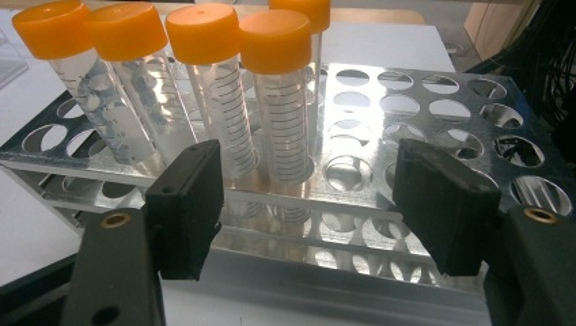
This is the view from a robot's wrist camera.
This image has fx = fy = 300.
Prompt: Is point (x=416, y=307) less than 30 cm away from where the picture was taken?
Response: yes

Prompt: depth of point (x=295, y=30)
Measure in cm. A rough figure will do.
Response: 8 cm

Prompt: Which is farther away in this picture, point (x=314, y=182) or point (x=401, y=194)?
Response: point (x=314, y=182)

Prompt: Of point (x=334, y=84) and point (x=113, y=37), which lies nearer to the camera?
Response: point (x=113, y=37)

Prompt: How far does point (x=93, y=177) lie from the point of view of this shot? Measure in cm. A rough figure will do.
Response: 13 cm

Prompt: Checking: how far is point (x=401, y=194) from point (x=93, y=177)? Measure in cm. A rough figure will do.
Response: 12 cm

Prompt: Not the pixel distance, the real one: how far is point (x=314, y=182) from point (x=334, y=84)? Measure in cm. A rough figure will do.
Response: 7 cm

